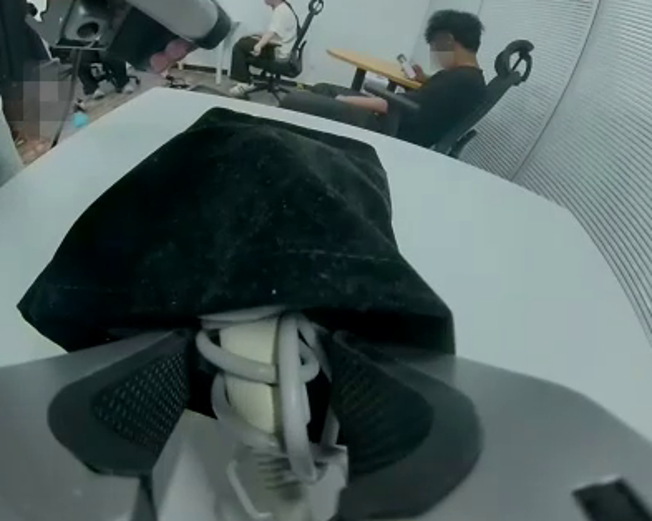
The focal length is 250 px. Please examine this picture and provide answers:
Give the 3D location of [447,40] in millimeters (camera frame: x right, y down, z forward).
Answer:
(620, -945, 883)

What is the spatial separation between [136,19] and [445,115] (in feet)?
3.60

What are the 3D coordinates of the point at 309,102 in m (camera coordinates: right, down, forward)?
(-0.044, -0.671, 0.952)

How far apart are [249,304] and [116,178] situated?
0.21 meters

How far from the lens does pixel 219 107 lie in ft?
0.96

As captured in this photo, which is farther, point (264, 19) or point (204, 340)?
point (264, 19)

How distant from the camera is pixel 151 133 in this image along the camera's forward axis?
0.23m

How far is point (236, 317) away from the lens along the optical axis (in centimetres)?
8.3

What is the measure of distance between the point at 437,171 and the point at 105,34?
0.45m

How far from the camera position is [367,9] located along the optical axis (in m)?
2.02

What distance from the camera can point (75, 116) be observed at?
1144mm

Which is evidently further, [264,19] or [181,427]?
[264,19]

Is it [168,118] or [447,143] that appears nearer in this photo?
[168,118]

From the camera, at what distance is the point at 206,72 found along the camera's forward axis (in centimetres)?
233.8

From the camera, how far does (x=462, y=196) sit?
353mm

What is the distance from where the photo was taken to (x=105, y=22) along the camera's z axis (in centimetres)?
8.6

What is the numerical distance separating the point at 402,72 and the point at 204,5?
160.3cm
